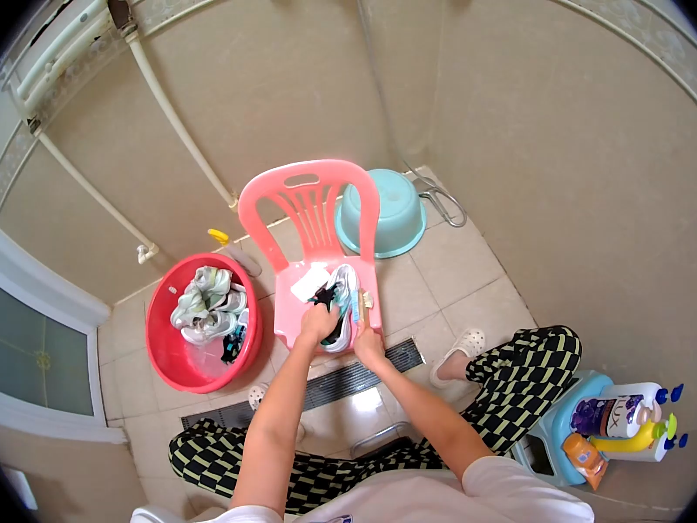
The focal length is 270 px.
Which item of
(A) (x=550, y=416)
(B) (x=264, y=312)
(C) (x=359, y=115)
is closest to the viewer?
(A) (x=550, y=416)

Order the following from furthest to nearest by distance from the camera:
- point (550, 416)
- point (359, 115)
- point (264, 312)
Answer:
point (264, 312)
point (359, 115)
point (550, 416)

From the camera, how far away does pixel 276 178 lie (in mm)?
518

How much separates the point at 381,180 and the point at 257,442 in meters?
0.892

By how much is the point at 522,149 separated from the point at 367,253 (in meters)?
0.536

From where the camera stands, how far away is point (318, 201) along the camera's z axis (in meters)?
0.579

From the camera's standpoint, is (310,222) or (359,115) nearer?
(310,222)

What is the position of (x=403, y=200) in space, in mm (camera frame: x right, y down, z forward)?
(193, -215, 922)

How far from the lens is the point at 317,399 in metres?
0.837

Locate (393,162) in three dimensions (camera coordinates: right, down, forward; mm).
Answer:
(195, -433, 1109)

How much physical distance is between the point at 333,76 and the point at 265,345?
0.963 meters

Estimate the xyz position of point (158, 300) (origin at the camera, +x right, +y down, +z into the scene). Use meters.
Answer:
(-0.805, 0.161, 0.921)

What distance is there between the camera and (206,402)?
847mm

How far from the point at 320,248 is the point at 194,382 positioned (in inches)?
30.40

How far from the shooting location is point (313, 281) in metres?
0.720

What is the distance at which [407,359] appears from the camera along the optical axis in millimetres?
866

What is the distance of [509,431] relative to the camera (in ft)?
1.216

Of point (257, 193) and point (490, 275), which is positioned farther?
point (490, 275)

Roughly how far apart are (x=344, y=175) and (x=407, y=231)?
513 mm

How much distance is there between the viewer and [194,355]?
3.028ft

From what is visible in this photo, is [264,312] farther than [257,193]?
Yes

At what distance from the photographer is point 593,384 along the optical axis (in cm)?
41.8

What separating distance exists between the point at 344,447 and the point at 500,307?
747mm
